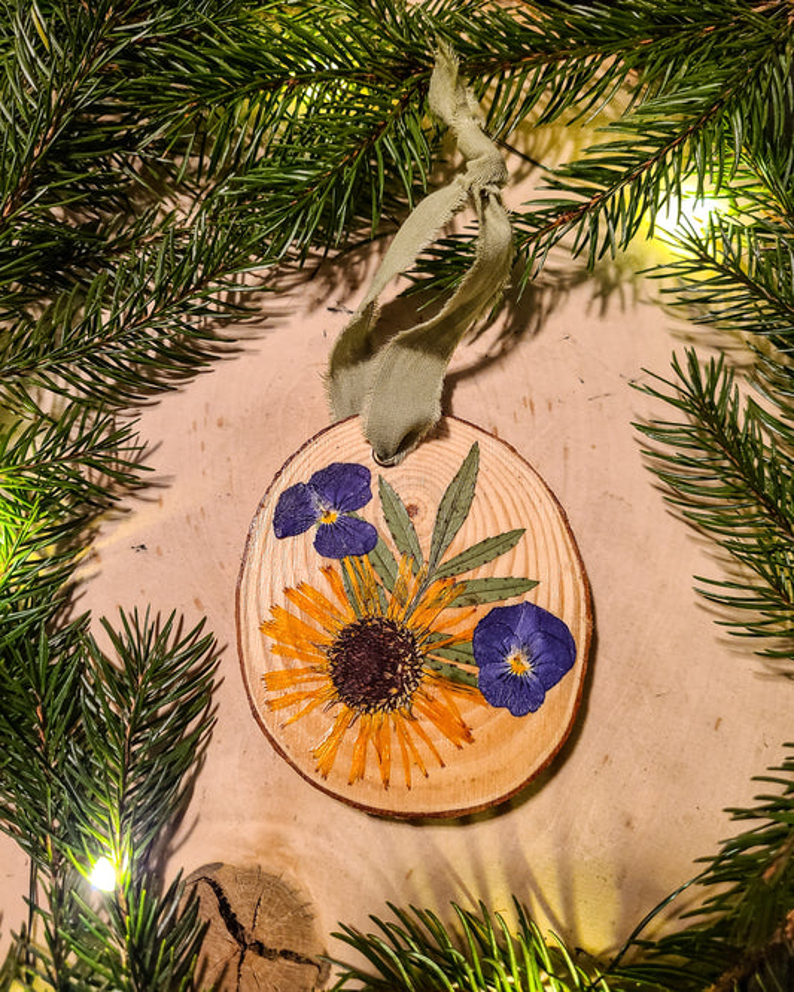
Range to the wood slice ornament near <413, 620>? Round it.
0.24 m

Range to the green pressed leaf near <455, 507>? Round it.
0.25 m

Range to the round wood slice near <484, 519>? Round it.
0.24 m

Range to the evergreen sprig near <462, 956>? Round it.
0.20 m

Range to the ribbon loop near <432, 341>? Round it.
0.24 m

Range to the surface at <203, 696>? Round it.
0.25 m

